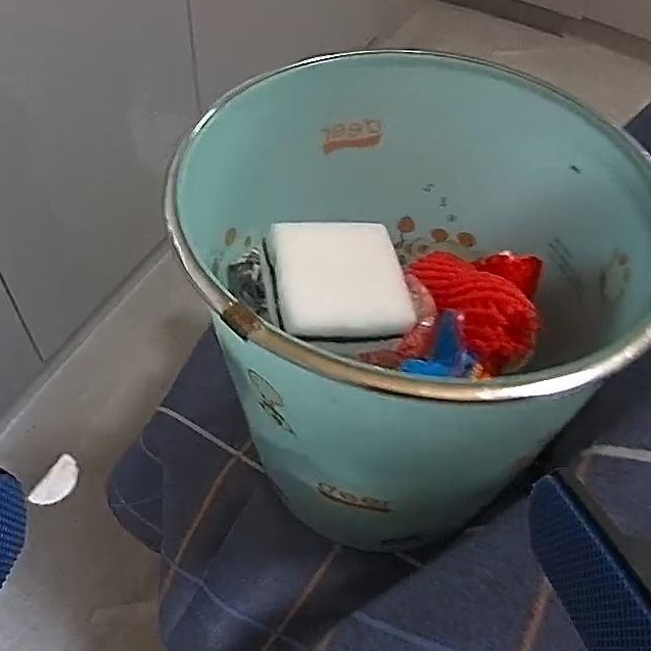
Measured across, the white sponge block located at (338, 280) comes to 0.06m.
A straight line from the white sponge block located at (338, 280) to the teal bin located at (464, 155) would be 0.14m long.
